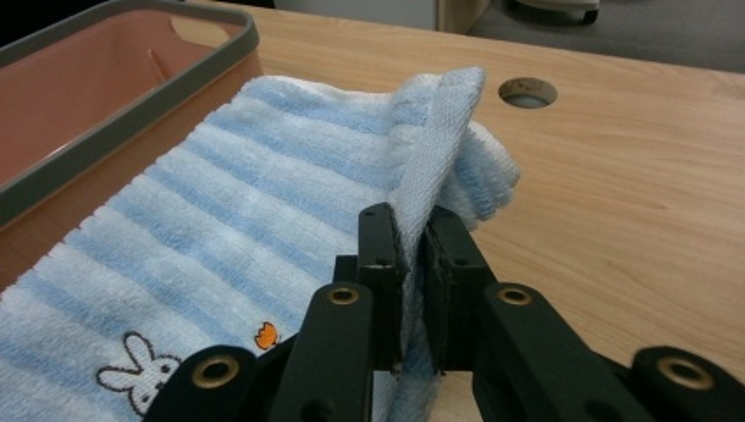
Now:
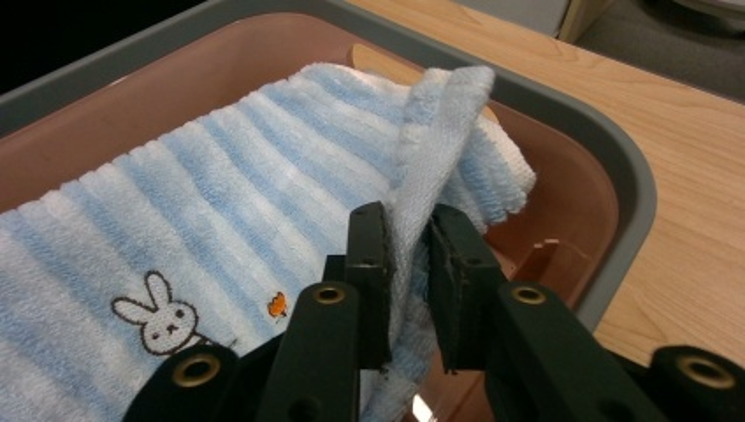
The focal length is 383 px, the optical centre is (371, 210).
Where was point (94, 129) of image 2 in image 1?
[37, 73]
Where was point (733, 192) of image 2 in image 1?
[396, 66]
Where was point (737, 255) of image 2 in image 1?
[385, 89]
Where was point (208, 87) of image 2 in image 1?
[99, 54]
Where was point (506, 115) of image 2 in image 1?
[224, 27]
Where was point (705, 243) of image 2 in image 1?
[373, 88]
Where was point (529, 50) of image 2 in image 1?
[312, 25]
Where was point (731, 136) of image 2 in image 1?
[406, 43]
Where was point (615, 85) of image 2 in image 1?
[355, 32]
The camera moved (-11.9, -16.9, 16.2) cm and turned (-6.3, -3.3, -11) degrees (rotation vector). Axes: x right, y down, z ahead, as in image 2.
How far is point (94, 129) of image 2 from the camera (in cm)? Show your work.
Same point in image 1: (37, 73)
Lens distortion: small
Corrected for the turn = (37, 73) rotated by (6.3, 3.3, 11) degrees = (93, -30)
Disparity in y = -30 - 129 = -159 px
Pixels from centre = -30 - 210 = -240 px
Depth = (focal length * move down - pixels from centre * move ahead) / disparity = (383 * (-16.9) - (-240) * 16.2) / (-159) = (-6472.7 - (-3888)) / (-159) = -2584.7 / (-159) = 16.3 cm
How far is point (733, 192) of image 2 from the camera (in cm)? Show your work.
Same point in image 1: (396, 66)
Lens distortion: small
Corrected for the turn = (396, 66) rotated by (6.3, 3.3, 11) degrees = (453, 25)
Disparity in x = 453 - 733 = -280 px
Pixels from centre = 453 - 371 = 82 px
Depth = (focal length * move right - pixels from centre * move ahead) / disparity = (383 * (-11.9) - 82 * 16.2) / (-280) = (-4557.7 - 1328.4) / (-280) = -5886.1 / (-280) = 21.0 cm
